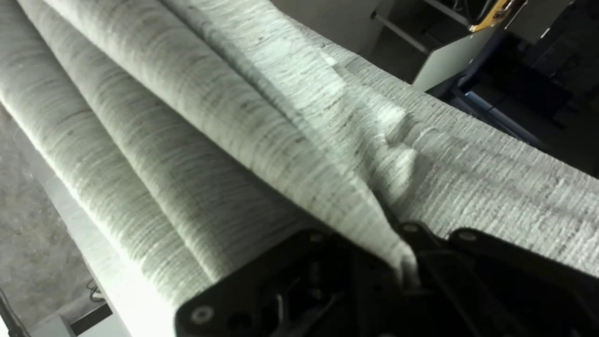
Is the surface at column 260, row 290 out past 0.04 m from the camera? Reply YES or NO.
YES
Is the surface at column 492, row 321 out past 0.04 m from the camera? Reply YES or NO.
YES
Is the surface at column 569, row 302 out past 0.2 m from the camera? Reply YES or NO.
NO
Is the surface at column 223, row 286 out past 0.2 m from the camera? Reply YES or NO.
NO
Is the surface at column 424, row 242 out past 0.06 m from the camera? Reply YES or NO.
YES
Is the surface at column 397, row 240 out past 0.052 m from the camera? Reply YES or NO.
YES
